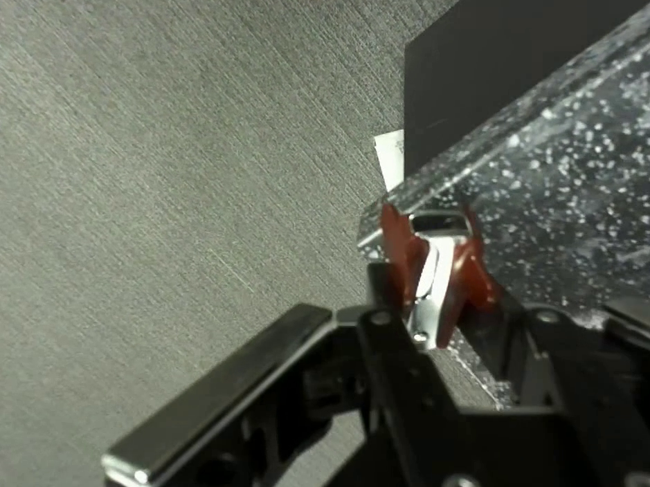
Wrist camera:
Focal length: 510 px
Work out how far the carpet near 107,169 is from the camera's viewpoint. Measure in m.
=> 1.201 m
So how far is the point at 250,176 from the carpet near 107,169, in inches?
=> 13.6 in
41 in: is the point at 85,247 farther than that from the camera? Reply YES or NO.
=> YES
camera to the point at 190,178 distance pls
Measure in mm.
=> 1170 mm
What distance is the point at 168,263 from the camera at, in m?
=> 1.289 m
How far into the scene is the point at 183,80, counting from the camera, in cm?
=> 107.1 cm
